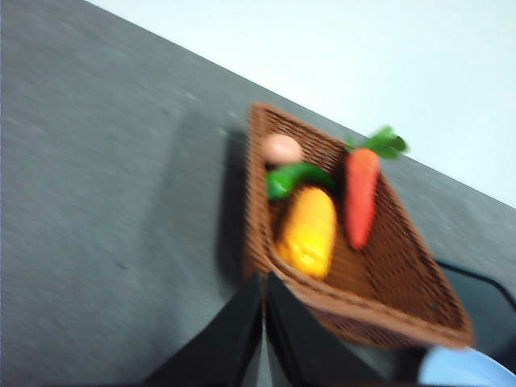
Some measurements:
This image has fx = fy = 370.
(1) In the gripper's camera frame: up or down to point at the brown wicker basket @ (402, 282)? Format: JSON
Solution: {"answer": "down"}
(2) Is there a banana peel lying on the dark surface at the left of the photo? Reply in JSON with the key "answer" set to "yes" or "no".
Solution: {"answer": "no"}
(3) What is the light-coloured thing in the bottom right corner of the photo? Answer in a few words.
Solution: A pale blue round object, partly cut off
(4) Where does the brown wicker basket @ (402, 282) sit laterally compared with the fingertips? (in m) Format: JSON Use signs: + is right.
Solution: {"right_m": 0.129}
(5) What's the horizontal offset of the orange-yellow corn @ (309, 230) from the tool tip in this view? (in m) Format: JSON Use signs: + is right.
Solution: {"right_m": 0.035}
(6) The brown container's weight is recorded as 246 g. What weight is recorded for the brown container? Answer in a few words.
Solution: 246 g
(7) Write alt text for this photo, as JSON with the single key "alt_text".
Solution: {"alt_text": "A brown container holding colourful toy-like vegetables on a dark grey surface, seen at a tilt."}
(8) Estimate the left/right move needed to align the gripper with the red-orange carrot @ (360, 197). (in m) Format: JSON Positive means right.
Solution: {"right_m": 0.111}
